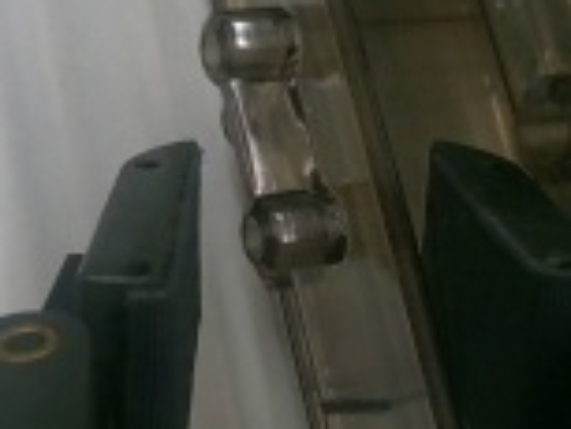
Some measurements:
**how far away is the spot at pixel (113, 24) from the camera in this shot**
Roughly 0.158 m from the viewpoint.

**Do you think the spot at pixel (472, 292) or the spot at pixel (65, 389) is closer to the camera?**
The spot at pixel (65, 389) is closer to the camera.

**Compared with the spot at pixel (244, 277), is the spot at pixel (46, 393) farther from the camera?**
No.

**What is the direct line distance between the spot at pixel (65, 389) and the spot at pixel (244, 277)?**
Approximately 0.097 m.

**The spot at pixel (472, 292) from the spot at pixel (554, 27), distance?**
It comes to 0.030 m.

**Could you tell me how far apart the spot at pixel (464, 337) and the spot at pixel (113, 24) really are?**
Around 0.102 m.

